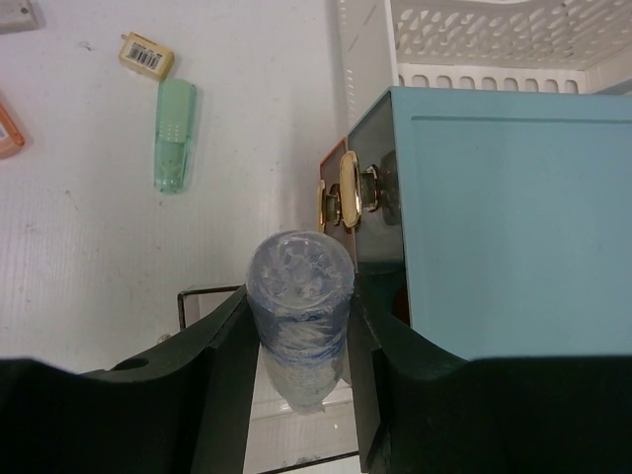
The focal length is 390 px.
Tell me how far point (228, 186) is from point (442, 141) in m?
0.17

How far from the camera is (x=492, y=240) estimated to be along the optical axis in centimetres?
18.4

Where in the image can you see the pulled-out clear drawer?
(212, 296)

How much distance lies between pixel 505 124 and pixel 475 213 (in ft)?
0.16

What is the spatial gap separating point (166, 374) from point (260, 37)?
31.4 cm

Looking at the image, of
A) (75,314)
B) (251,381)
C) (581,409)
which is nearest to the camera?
(581,409)

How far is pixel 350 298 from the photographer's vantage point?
5.04 inches

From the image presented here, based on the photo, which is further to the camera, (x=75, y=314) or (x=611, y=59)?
(x=611, y=59)

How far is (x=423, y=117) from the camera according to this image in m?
0.18

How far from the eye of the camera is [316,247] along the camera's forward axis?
131 millimetres

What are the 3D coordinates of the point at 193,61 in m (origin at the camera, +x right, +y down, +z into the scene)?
(-0.097, -0.139, 0.302)

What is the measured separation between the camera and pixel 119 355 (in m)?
0.28

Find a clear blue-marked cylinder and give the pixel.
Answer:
(299, 286)

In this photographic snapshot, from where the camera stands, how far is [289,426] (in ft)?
0.98

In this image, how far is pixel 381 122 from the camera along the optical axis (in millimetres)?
189

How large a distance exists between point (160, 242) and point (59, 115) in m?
0.12

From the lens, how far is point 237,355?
0.10m

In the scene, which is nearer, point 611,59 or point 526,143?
point 526,143

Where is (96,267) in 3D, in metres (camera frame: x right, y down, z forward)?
(-0.158, 0.019, 0.276)

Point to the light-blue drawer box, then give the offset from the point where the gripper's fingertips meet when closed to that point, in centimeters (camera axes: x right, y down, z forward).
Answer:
[494, 217], offset (8.9, -3.0, 3.6)
